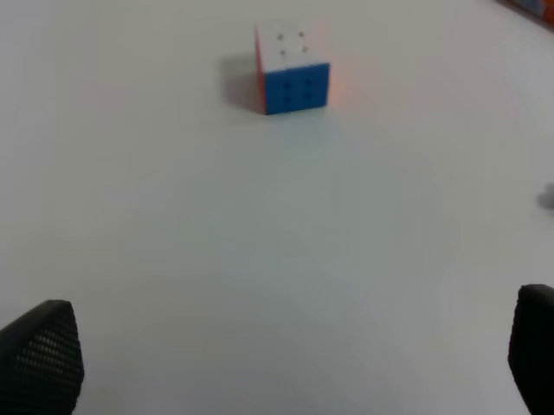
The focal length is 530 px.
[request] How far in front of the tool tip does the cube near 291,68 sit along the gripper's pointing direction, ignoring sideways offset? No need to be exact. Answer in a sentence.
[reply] The cube near 291,68 is 13 in ahead.
